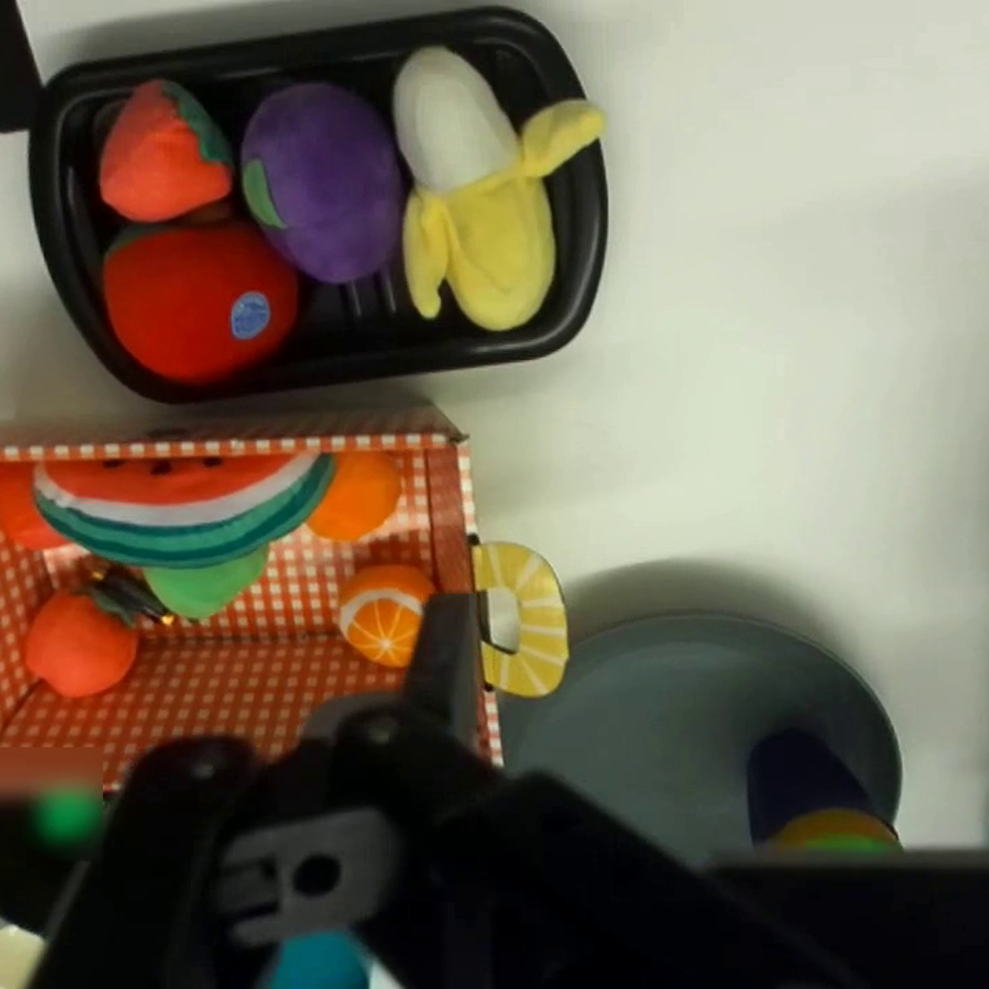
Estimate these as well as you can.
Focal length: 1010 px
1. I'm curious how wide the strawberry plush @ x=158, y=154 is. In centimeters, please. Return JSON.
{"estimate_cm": 5.3}
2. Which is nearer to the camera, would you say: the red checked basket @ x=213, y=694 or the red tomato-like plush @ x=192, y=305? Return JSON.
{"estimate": "red tomato-like plush"}
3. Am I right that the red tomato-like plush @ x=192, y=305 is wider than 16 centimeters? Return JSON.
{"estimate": false}
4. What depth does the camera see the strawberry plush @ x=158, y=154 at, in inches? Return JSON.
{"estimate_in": 16.2}
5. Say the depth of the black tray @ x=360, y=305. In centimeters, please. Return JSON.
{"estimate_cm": 49.6}
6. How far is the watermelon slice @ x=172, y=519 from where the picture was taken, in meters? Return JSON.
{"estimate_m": 0.446}
